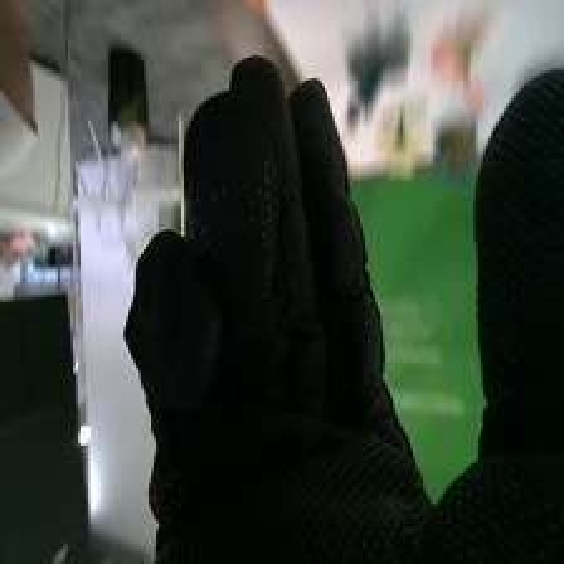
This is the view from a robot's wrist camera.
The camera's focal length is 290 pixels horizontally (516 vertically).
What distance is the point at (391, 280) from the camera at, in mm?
It's about 1221mm away.

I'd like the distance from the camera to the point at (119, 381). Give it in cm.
285.5cm from the camera.

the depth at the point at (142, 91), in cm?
About 174.0cm.

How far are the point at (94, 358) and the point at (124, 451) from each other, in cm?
They're about 62.9cm apart.

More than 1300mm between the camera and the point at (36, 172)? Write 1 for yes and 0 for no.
1

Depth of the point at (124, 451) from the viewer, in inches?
Around 112.8in.

